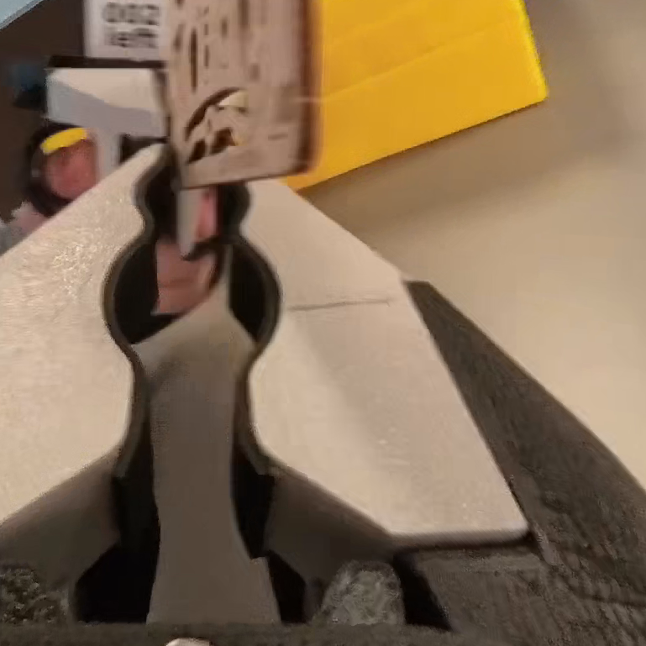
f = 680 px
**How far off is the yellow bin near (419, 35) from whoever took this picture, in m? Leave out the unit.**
0.325

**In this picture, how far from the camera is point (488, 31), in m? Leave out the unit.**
0.323

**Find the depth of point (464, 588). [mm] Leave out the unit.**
68

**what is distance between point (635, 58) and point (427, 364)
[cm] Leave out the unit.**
32.1

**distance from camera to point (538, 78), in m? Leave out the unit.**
0.343

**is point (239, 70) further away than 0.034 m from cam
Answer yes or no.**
Yes.

